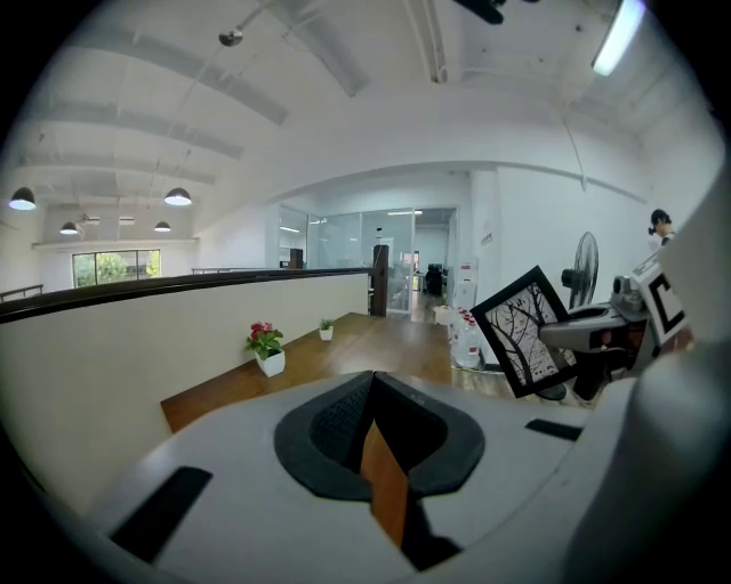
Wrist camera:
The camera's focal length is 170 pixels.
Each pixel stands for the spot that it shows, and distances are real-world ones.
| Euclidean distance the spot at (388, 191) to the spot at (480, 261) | 7.7 feet |
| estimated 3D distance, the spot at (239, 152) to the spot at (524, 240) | 16.5 feet |
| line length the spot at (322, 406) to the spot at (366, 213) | 13.8 feet |
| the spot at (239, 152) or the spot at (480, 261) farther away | the spot at (239, 152) |
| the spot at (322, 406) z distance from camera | 0.2 feet |
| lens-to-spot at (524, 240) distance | 4.1 feet |
